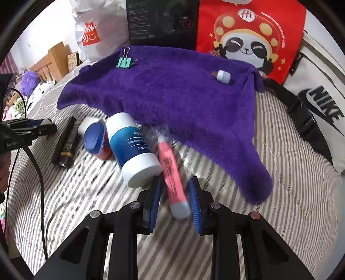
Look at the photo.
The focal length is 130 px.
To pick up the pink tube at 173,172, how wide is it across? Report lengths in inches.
0.6 inches.
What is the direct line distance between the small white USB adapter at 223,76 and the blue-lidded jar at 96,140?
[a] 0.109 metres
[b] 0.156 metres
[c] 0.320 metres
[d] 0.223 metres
d
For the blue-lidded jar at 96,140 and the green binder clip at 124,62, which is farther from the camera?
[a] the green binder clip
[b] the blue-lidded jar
a
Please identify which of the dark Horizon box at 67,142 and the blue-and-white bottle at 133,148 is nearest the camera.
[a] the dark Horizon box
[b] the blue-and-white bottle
b
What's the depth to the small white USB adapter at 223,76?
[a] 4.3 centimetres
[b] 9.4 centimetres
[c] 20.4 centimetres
c
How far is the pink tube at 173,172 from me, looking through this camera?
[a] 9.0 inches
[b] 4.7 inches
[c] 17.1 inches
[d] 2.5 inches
b
